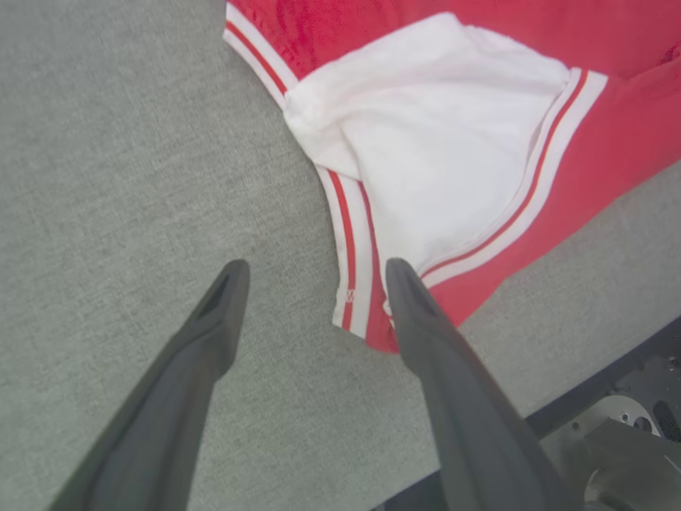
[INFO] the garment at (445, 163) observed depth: 154 millimeters.
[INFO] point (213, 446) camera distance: 164 millimeters.
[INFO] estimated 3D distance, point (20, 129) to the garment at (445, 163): 206 millimeters.
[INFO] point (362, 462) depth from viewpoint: 177 millimeters.
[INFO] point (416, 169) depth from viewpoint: 153 millimeters.
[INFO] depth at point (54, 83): 163 millimeters.
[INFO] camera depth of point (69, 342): 155 millimeters.
